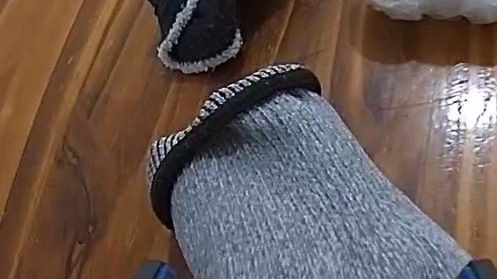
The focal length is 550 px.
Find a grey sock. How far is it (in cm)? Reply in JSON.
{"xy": [323, 275], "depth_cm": 12.0}
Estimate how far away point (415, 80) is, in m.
0.19
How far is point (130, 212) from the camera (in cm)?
19.4
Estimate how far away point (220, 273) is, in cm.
12.7
